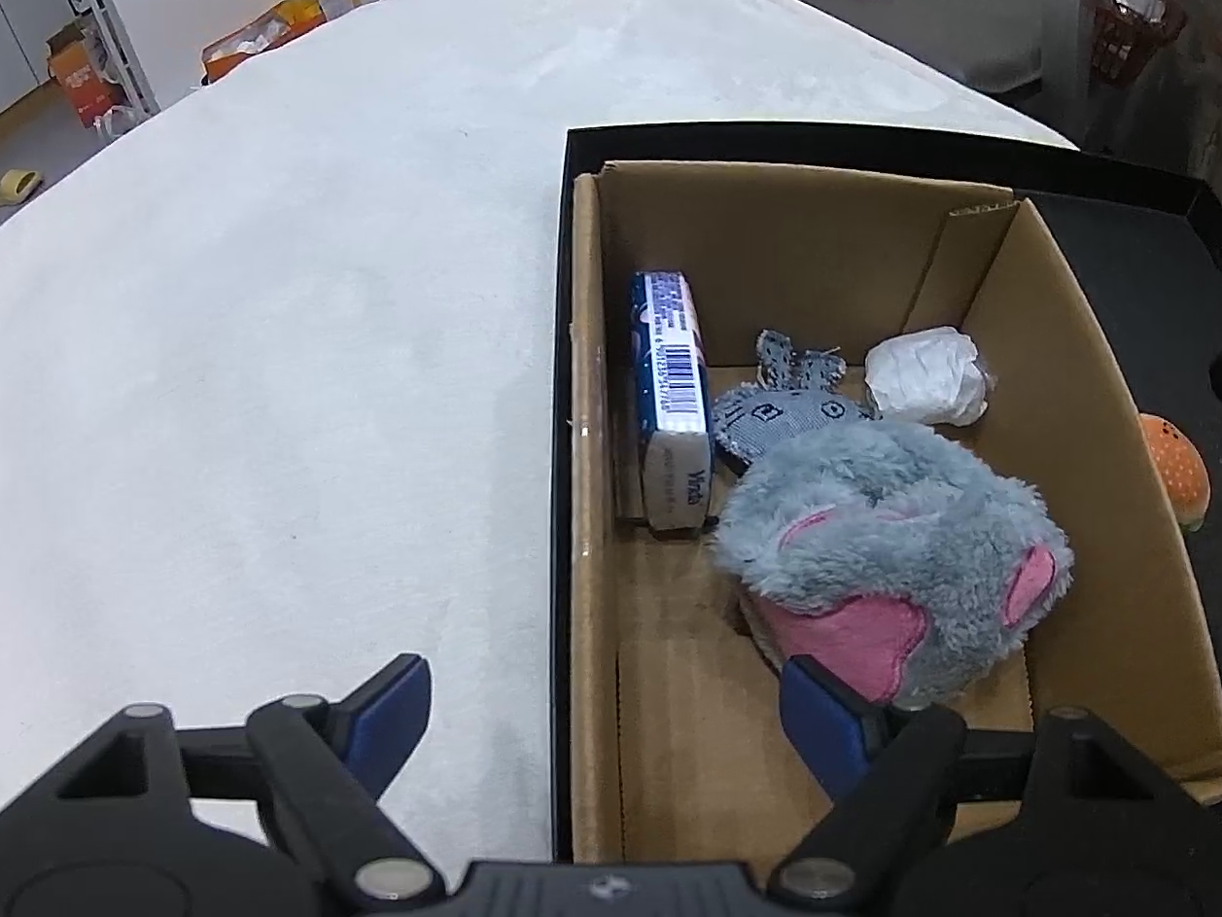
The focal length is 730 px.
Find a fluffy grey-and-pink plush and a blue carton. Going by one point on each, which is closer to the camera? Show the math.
Fluffy grey-and-pink plush: pixel (889, 546), depth ≈ 17.1 cm
Blue carton: pixel (672, 391), depth ≈ 20.7 cm
Depths: 17.1 < 20.7
Answer: fluffy grey-and-pink plush
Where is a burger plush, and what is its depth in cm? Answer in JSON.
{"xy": [1177, 469], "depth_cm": 22.6}
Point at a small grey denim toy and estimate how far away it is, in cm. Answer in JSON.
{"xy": [777, 405], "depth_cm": 24.3}
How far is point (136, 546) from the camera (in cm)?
27.3
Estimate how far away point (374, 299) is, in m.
0.33
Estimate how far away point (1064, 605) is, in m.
0.19
